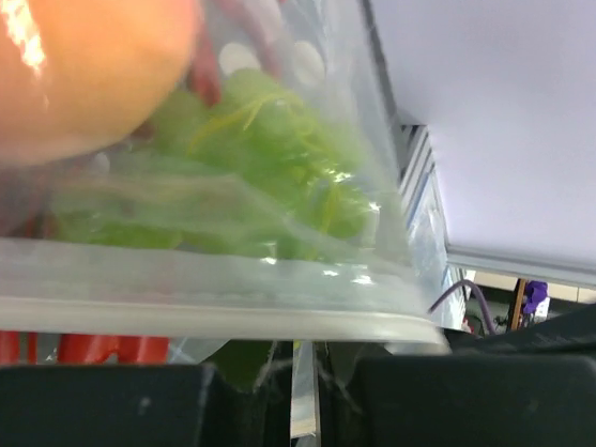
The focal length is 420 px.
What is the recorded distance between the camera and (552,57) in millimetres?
426

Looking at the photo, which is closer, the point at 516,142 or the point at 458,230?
the point at 516,142

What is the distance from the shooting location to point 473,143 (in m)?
0.564

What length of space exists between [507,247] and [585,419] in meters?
0.764

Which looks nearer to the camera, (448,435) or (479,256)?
(448,435)

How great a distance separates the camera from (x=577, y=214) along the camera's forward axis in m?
0.584

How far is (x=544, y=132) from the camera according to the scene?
502mm

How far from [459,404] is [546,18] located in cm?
48.4

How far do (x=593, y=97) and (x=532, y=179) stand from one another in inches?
5.78

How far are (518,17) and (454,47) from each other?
71mm

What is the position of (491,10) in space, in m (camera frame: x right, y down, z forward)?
(0.193, -0.213, 0.417)

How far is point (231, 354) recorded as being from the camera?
0.083 meters

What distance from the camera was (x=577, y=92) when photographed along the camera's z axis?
0.445 m

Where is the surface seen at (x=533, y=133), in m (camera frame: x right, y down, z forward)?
(0.291, -0.112, 0.510)

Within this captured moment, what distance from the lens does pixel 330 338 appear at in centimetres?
9.0

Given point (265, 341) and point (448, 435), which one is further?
point (265, 341)

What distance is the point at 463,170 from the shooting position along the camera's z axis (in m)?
0.610

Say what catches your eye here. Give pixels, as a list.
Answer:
- fruit (65, 55)
- zipper (238, 321)
